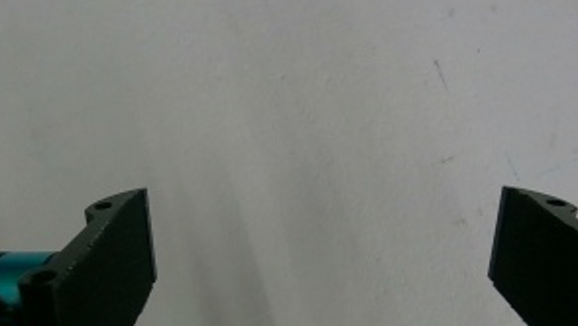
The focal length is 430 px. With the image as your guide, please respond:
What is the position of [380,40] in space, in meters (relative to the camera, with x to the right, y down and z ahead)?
(0.041, -0.056, 0.198)

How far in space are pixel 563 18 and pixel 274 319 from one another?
0.20 m

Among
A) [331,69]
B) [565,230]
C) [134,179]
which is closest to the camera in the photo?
[565,230]

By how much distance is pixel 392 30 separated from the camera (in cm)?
20.0

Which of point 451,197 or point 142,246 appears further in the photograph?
point 451,197

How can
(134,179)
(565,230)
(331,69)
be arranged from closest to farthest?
(565,230) → (134,179) → (331,69)

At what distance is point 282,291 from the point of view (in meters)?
0.17

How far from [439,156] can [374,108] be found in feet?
0.12

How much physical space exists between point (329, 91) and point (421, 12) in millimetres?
61

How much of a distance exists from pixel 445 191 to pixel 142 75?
0.14 metres

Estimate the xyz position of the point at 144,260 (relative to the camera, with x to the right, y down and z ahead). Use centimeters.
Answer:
(-3.5, 2.3, 10.0)

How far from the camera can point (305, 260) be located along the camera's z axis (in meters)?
0.17

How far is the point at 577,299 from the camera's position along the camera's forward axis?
3.12 inches

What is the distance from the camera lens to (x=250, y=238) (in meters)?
0.17

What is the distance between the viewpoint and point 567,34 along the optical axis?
213mm

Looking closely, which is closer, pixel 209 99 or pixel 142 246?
pixel 142 246

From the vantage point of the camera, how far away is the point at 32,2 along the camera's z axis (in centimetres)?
18.0

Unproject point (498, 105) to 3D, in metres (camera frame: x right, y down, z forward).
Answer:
(0.096, -0.026, 0.200)

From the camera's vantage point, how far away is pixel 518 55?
0.21 meters

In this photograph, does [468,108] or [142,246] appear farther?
[468,108]

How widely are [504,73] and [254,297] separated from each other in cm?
15.3

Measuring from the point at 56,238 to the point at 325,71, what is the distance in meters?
0.13

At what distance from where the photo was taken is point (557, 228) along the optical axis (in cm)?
8.5
